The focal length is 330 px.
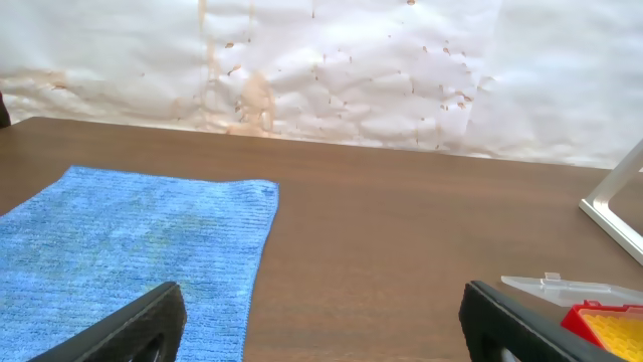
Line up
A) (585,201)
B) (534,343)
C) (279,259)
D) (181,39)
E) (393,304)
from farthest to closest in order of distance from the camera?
(181,39)
(585,201)
(279,259)
(393,304)
(534,343)

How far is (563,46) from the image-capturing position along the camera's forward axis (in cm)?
54.9

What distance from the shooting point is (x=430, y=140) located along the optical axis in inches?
24.69

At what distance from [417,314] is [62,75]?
2.318 ft

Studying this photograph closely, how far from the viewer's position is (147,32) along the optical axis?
55.5 cm

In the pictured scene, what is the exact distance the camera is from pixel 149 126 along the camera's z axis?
0.63 metres

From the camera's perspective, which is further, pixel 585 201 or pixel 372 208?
pixel 585 201

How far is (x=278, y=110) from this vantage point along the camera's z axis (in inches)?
24.03

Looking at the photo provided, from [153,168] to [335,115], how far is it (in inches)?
12.77

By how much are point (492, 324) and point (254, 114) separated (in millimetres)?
584

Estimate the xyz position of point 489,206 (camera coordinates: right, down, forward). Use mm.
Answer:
(260, 36, 481)

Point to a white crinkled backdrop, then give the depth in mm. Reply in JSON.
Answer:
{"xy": [403, 69], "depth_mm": 570}

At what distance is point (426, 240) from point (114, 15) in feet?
2.00

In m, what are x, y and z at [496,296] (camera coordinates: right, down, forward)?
(0.045, 0.028, 0.079)

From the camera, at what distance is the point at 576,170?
0.62 metres

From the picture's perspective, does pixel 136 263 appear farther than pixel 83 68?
No

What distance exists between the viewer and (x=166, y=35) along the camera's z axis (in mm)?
557

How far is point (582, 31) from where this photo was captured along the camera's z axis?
1.766ft
